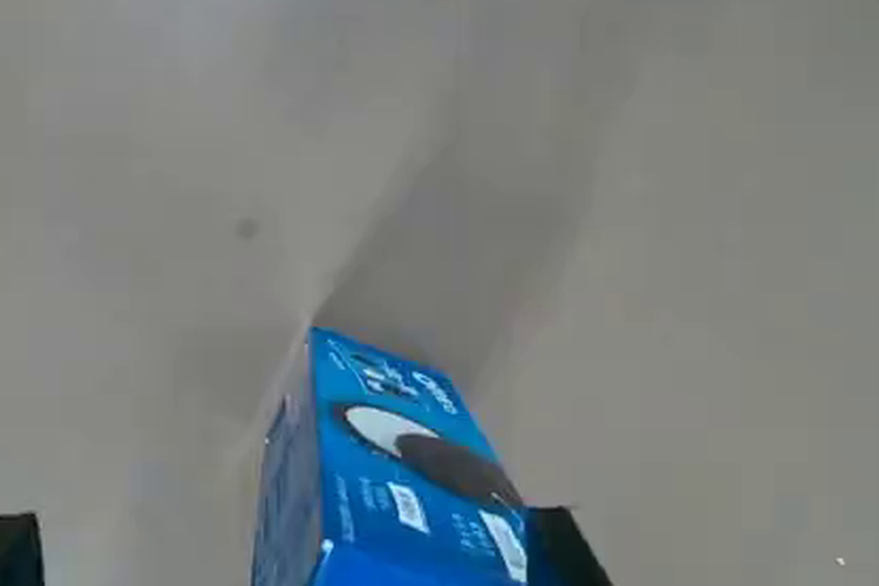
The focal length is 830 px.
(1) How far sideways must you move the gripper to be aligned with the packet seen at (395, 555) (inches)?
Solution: From here, 0.8 inches right.
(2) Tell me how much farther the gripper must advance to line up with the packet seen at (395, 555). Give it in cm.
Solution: 0.5 centimetres or so.
